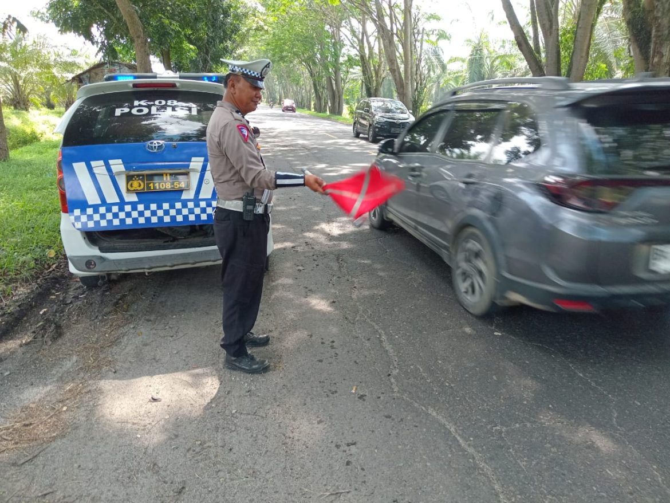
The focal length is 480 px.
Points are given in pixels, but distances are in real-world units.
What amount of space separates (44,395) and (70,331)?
35.7 inches

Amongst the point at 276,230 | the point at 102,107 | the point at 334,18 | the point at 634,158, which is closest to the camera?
the point at 634,158

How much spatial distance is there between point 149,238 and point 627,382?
3.76 metres

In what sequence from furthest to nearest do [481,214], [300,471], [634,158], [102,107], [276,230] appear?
1. [276,230]
2. [102,107]
3. [481,214]
4. [634,158]
5. [300,471]

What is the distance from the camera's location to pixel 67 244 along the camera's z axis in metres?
3.79

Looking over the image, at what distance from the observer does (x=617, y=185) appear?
2707 millimetres

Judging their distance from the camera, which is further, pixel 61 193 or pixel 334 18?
pixel 334 18

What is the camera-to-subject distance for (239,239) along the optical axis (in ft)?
9.70

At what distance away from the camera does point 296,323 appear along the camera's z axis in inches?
151

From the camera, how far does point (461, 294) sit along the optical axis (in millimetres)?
3924

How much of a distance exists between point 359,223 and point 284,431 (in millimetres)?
4225

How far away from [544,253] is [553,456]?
1149mm

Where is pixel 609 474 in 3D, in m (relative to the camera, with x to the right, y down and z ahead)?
(1.29, 1.05, 2.26)

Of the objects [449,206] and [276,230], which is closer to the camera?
[449,206]

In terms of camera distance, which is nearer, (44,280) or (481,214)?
(481,214)

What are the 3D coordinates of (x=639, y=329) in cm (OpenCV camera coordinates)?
(221, 57, 349)

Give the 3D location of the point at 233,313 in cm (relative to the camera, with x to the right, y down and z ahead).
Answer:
(-66, 40, 310)

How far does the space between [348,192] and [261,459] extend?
2039 mm

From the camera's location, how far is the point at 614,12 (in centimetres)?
2445

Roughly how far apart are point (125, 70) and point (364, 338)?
1749 centimetres

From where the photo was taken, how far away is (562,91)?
317 centimetres

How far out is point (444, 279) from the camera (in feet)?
15.1

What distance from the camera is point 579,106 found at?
2949mm
